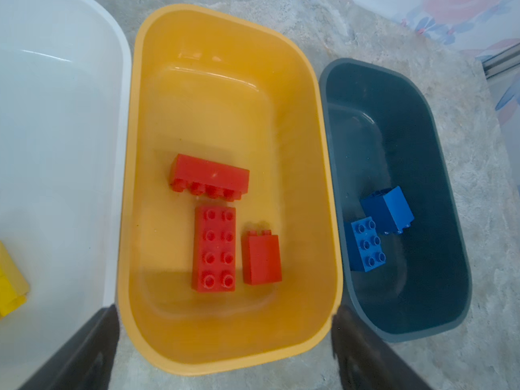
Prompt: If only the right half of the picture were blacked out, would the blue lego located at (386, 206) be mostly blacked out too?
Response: Yes

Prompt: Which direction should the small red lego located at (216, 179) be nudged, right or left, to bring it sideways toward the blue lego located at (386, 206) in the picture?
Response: Right

